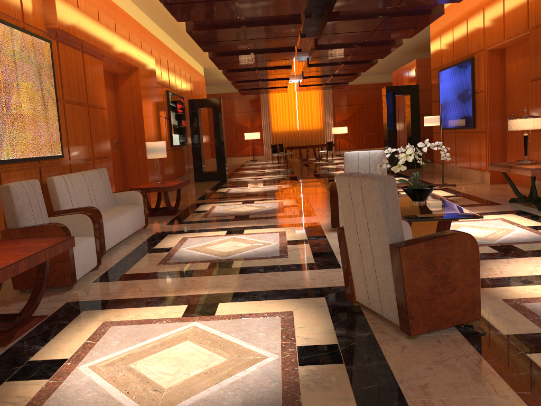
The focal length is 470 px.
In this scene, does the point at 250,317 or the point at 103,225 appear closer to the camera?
the point at 250,317

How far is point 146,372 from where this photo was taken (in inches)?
100

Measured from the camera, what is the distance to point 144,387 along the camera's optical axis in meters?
2.39

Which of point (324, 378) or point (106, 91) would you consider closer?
point (324, 378)

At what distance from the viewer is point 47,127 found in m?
5.58

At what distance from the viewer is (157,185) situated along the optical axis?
784 centimetres

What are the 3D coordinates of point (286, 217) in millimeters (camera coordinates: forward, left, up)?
(7134, -246, -499)

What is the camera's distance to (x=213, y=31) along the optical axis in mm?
8922

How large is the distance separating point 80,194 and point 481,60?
7867mm

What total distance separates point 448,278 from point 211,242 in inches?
136

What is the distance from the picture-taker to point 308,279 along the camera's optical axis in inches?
157

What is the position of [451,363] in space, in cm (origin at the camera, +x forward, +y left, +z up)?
(242, -94, -93)

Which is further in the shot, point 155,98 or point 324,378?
point 155,98

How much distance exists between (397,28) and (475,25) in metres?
1.54

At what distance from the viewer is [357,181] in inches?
113

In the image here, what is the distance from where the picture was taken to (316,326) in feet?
9.87

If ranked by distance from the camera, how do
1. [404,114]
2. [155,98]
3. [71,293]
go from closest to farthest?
[71,293]
[155,98]
[404,114]

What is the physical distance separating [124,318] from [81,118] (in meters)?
4.18

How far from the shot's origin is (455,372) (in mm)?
2334

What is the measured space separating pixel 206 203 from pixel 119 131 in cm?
224

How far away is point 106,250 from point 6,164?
1377 mm

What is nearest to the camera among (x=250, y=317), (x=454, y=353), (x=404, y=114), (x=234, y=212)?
(x=454, y=353)

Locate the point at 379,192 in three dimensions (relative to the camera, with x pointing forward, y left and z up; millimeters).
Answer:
(2662, -620, -45)
